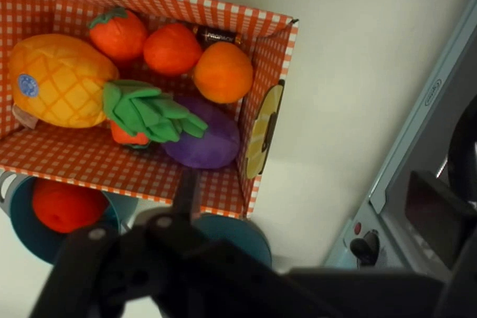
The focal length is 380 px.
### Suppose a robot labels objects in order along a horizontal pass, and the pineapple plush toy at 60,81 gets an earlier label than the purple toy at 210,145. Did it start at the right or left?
Left.

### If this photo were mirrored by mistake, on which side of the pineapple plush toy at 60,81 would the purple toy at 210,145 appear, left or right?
Left.

